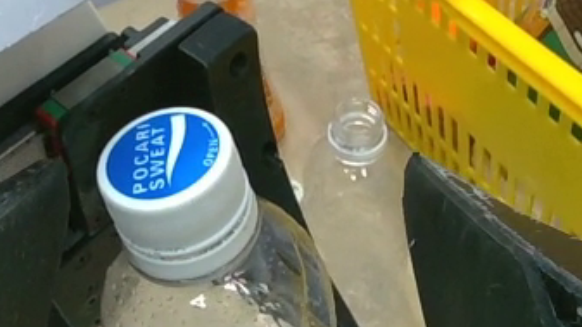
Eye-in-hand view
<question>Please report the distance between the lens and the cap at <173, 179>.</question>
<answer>It's about 132 mm away.</answer>
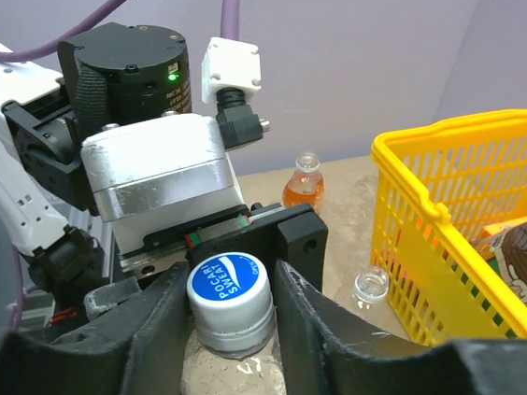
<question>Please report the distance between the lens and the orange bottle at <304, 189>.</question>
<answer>It's about 489 mm away.</answer>
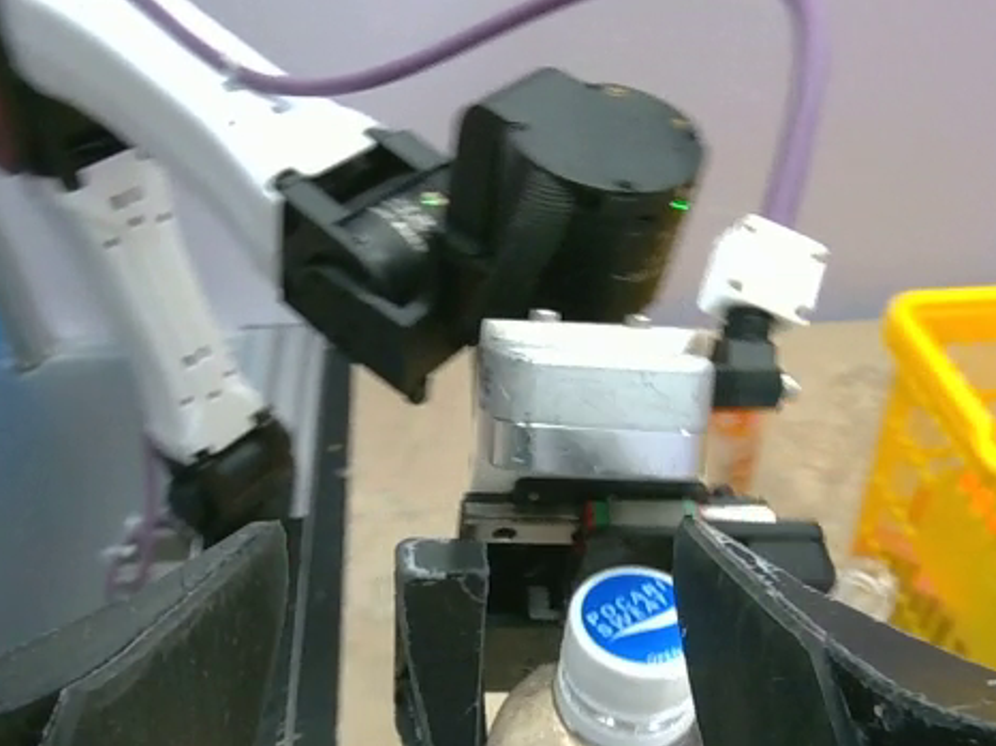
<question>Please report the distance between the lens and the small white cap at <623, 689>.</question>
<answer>It's about 169 mm away.</answer>
